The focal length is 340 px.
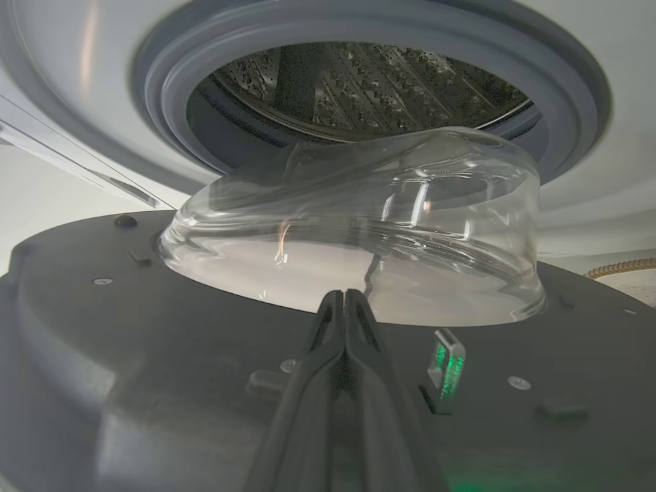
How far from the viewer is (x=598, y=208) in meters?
0.306

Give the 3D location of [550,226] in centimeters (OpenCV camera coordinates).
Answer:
(25.8, -2.3, 38.3)

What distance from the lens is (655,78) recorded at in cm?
12.3

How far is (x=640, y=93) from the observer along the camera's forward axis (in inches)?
5.30

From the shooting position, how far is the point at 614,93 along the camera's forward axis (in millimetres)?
140

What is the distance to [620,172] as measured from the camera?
227mm

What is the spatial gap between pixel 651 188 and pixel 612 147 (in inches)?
3.70

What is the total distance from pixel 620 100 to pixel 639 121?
28 millimetres

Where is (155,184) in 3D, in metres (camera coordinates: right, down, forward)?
(-0.183, -0.065, 0.358)

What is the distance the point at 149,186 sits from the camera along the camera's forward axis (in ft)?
1.193

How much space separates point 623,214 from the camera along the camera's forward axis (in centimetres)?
30.1

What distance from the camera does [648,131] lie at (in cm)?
16.6

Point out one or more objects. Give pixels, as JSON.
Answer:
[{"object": "glass bowl", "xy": [363, 233]}]
